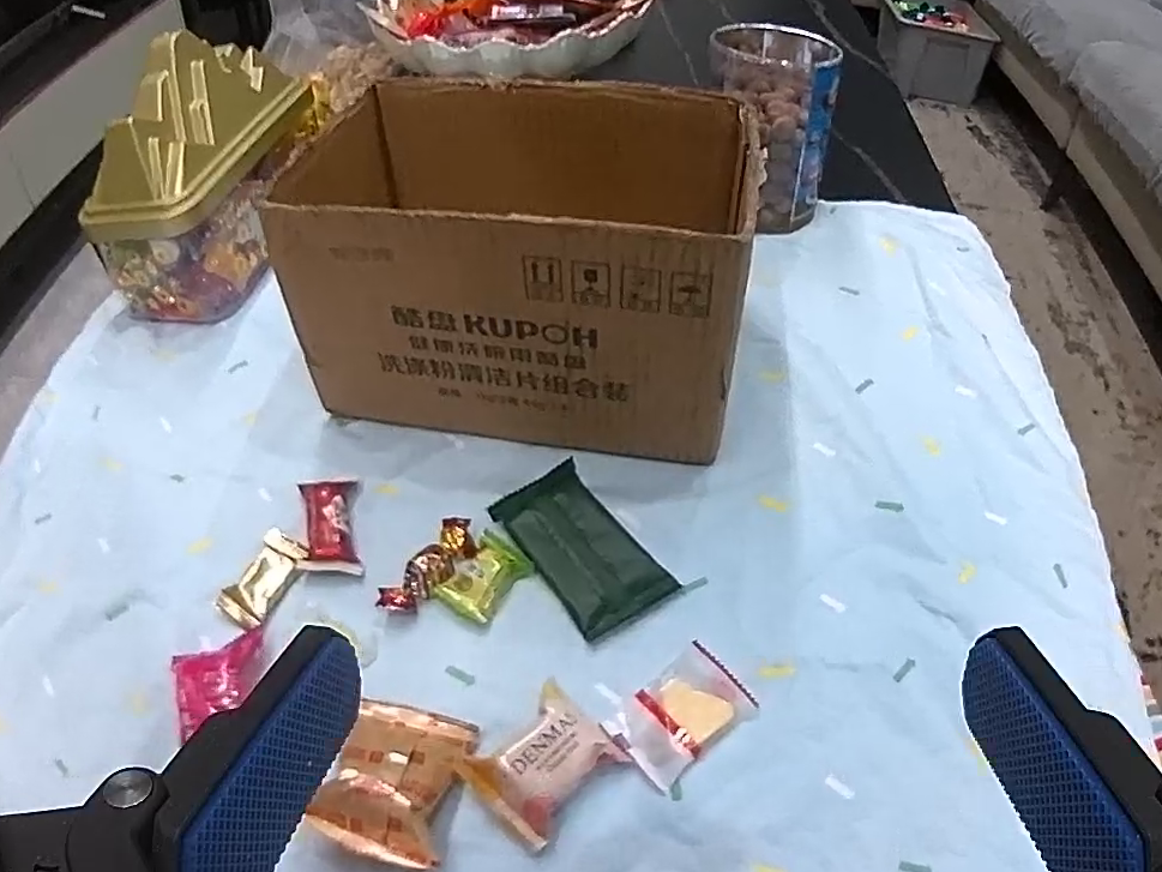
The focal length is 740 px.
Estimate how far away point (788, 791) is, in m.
0.285
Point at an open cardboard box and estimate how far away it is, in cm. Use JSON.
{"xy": [519, 317], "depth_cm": 33.1}
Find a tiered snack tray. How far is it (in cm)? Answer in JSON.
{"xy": [515, 18], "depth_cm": 57.5}
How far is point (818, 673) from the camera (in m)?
0.322
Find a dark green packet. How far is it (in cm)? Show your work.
Location: (581, 546)
Opposite edges: (544, 581), (620, 523)
Size in pixels = √((620 − 544)² + (581 − 523)²) = 96 px
Real size ≈ 4.7 cm
Depth = focal length × real size ÷ size in pixels = 740 × 4.7 ÷ 96 = 36.2 cm
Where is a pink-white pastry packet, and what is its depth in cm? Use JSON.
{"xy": [542, 757], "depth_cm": 26.8}
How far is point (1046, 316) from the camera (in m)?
1.126
